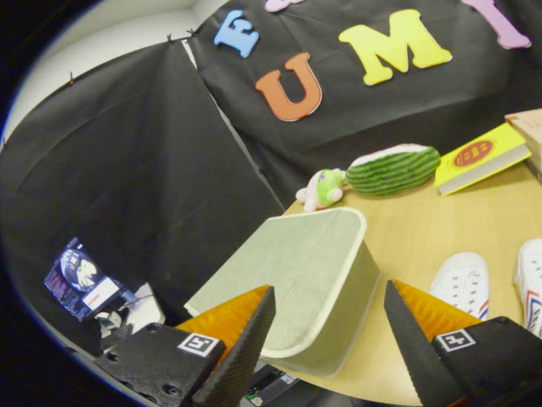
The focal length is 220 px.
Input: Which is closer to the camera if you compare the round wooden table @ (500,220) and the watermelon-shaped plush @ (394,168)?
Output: The round wooden table is in front.
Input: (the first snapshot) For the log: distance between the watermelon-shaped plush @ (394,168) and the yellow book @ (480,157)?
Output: Just about 24.3 cm.
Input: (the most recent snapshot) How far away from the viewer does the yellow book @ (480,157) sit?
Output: 34.4 cm, roughly.
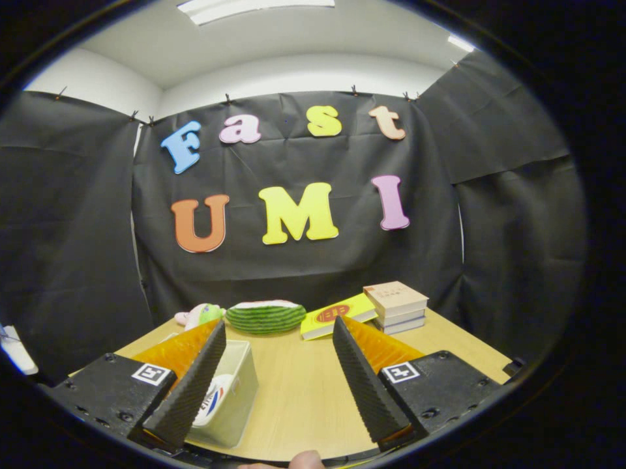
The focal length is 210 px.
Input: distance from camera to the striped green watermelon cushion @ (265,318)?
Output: 64.9 cm, roughly.
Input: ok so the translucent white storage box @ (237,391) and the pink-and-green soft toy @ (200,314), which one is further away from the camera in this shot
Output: That's the pink-and-green soft toy.
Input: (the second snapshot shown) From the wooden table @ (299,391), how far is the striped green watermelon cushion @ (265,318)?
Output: ~33.9 cm
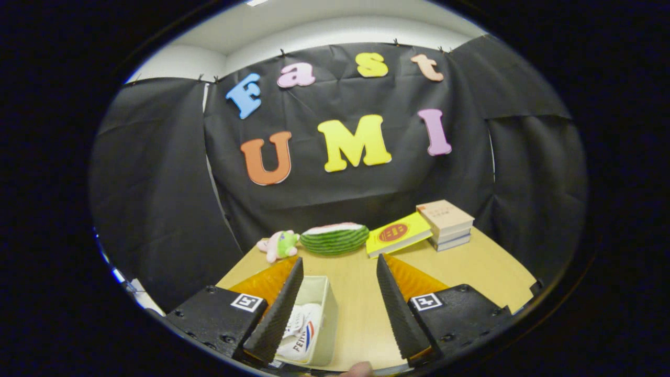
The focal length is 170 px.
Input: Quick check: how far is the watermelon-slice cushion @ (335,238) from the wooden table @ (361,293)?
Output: The distance is about 26.7 cm.
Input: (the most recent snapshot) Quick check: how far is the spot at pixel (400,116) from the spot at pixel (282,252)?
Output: Close to 93.3 cm.
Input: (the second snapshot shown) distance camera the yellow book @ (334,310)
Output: Somewhere near 74.1 cm.
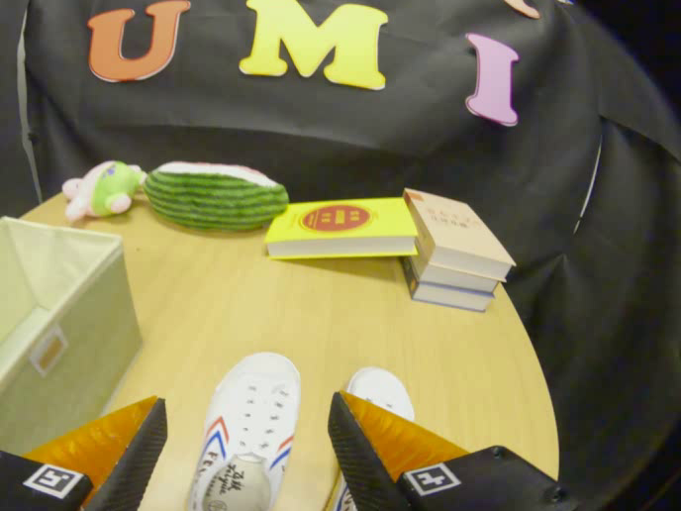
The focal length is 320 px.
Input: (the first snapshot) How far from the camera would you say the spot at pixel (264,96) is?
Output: That's 90.4 cm.
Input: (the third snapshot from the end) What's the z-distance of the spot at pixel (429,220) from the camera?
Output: The spot at pixel (429,220) sits about 98.3 cm away.
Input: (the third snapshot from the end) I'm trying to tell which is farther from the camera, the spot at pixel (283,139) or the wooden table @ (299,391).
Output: The spot at pixel (283,139) lies farther out.
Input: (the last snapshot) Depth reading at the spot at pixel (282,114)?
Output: 69.3 cm, roughly.
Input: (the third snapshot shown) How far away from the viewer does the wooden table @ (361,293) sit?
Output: About 43.0 cm from the camera.
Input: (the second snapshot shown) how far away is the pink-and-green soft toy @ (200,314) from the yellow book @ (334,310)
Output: ~49.8 cm
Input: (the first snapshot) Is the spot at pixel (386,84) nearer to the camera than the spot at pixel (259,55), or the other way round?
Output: The spot at pixel (386,84) is closer.
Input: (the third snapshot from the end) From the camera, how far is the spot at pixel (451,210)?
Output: Close to 98.0 cm.
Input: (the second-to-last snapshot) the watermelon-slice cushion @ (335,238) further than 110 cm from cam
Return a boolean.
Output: False
